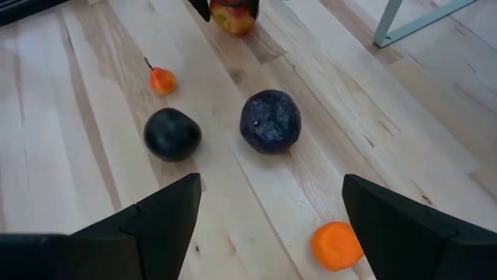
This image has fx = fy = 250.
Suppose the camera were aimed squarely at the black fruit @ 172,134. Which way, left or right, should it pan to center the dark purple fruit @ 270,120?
right
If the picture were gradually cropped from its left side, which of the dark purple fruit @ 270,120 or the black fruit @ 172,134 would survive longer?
the dark purple fruit
